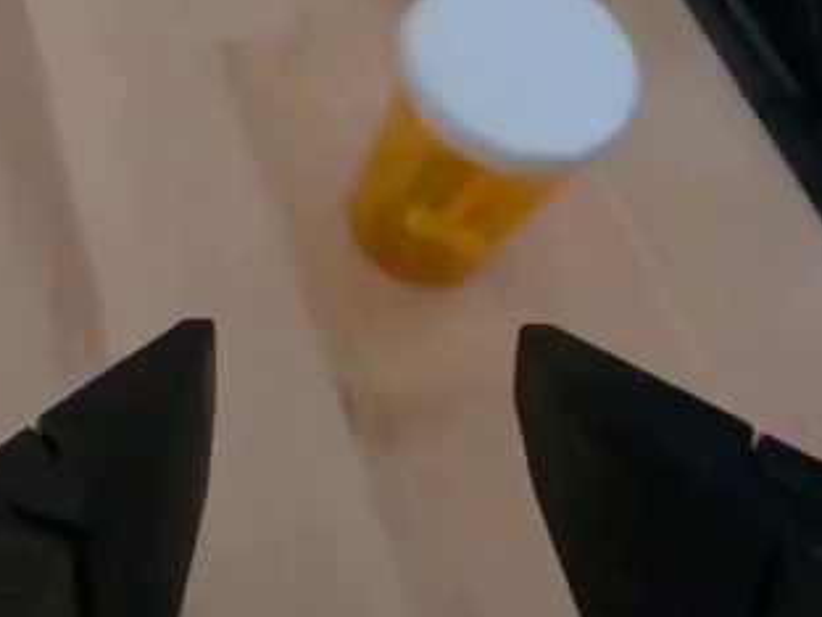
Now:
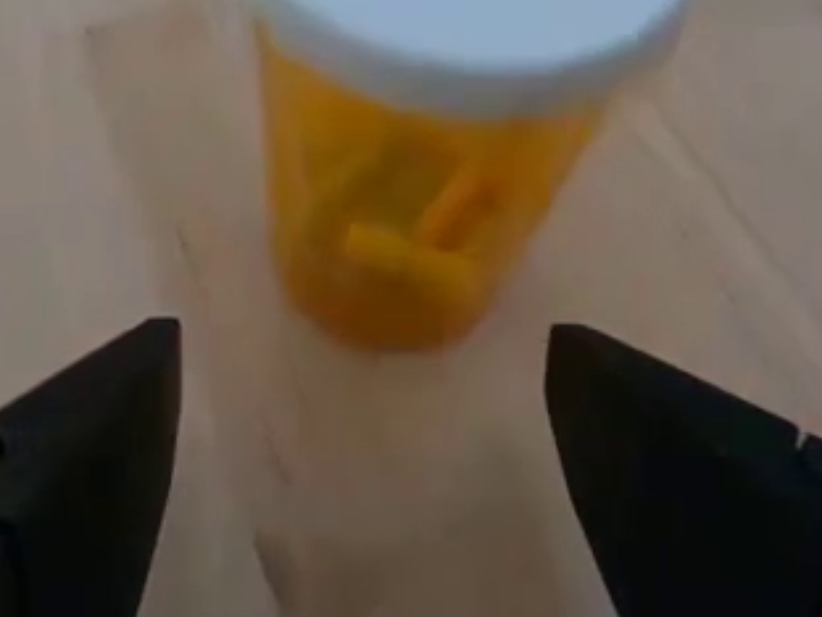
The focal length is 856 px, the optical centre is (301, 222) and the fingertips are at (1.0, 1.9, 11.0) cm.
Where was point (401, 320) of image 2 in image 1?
[433, 268]
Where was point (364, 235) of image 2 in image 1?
[418, 214]
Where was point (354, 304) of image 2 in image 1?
[405, 256]
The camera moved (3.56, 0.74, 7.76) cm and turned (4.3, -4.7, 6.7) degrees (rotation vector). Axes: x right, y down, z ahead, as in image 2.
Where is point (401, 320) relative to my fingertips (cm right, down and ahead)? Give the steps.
Same point in image 1: (433, 268)
Lens distortion: small
Corrected for the turn = (433, 268) rotated by (-4.3, 4.7, -6.7) degrees = (515, 314)
Disparity in x = 515 - 401 = 114 px
Pixels from centre = 515 - 301 = 214 px
Depth = (focal length × move right - pixels from centre × move ahead) / disparity = (856 × 3.56 - 214 × 7.76) / 114 = (3047.36 - 1660.64) / 114 = 1386.72 / 114 = 12.2 cm
Right of the camera = (x - centre x) × depth / focal length = (401 - 301) × 12.2 / 856 = 1.4 cm
Down from the camera = (y - centre y) × depth / focal length = (320 - 222) × 12.2 / 856 = 1.4 cm
From the fingertips = (right, down, depth) - fingertips = (1.4, 1.4, 12.2) - (1.0, 1.9, 11.0) = (0.4, -0.5, 1.2) cm
Between the fingers? maybe
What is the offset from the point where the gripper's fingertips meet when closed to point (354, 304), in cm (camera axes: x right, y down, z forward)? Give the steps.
Same point in image 1: (405, 256)
Lens distortion: small
Corrected for the turn = (405, 256) rotated by (-4.3, 4.7, -6.7) degrees = (485, 305)
Disparity in x = 485 - 354 = 131 px
Pixels from centre = 485 - 301 = 184 px
Depth = (focal length × move right - pixels from centre × move ahead) / disparity = (856 × 3.56 - 184 × 7.76) / 131 = (3047.36 - 1427.84) / 131 = 1619.52 / 131 = 12.4 cm
Right of the camera = (x - centre x) × depth / focal length = (354 - 301) × 12.4 / 856 = 0.8 cm
Down from the camera = (y - centre y) × depth / focal length = (304 - 222) × 12.4 / 856 = 1.2 cm
From the fingertips = (right, down, depth) - fingertips = (0.8, 1.2, 12.4) - (1.0, 1.9, 11.0) = (-0.2, -0.7, 1.4) cm
Between the fingers? no
